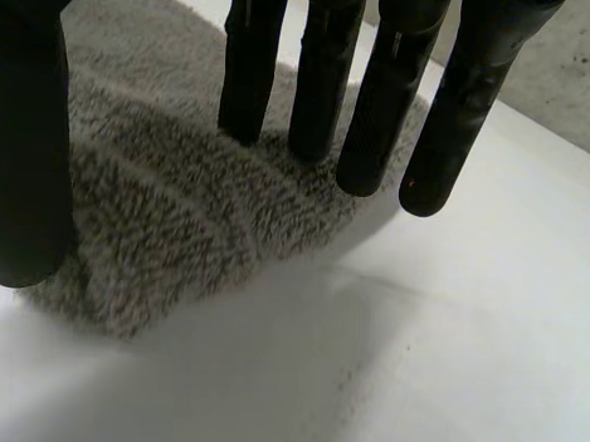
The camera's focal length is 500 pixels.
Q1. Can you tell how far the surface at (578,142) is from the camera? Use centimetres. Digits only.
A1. 60.6

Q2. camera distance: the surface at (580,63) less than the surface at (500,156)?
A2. No.

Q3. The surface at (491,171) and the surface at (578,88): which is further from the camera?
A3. surface at (578,88)

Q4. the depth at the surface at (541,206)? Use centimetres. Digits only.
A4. 34.9

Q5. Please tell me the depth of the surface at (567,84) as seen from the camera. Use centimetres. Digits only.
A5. 59.7

